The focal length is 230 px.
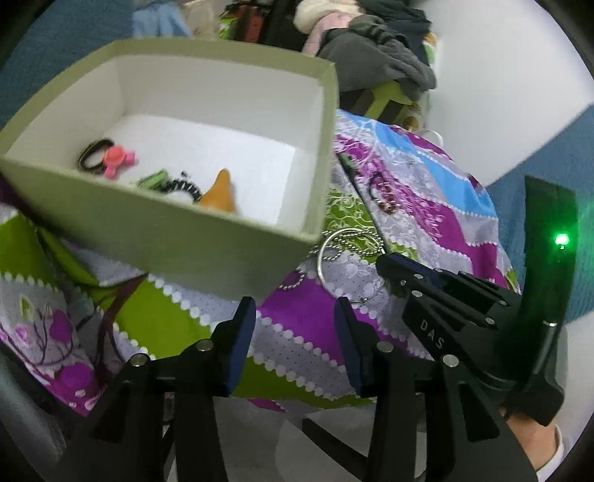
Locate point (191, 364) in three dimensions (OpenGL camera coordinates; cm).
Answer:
(-3.4, -4.0, -6.3)

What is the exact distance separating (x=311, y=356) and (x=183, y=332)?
91 mm

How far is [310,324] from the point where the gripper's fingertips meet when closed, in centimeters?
3.9

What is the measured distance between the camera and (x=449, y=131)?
578 millimetres

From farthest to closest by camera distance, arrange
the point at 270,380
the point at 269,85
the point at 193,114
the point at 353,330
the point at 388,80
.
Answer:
the point at 388,80, the point at 193,114, the point at 269,85, the point at 270,380, the point at 353,330

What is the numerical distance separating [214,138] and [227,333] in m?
0.208

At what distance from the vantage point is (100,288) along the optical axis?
119 millimetres

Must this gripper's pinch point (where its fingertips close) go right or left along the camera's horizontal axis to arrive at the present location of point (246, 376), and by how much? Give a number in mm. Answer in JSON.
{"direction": "left", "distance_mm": 32}

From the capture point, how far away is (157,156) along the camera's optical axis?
0.617 feet

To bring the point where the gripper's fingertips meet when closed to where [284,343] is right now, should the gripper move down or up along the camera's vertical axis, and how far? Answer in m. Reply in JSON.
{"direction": "down", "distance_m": 0.034}

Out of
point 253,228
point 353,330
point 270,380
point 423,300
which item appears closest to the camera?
point 253,228

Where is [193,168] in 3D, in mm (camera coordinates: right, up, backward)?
(-95, 72, -194)

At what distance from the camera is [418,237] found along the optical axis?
0.248m

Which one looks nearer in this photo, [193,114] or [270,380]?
[270,380]

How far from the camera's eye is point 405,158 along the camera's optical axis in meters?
0.297

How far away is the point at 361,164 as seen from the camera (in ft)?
0.853

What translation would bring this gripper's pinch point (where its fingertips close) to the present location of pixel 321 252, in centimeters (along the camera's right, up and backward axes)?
(2.2, 2.9, -5.1)

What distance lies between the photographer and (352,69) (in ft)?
1.663

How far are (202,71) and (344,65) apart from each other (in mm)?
575

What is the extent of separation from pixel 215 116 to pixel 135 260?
175 millimetres

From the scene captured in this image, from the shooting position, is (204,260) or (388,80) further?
(388,80)

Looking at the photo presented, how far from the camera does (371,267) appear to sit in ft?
0.633

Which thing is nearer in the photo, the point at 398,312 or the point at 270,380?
the point at 270,380

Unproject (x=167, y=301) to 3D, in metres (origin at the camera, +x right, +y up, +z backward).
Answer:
(-0.088, -0.040, -0.138)

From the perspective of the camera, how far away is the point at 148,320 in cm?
12.8

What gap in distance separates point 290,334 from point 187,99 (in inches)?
9.78

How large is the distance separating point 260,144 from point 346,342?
0.211 m
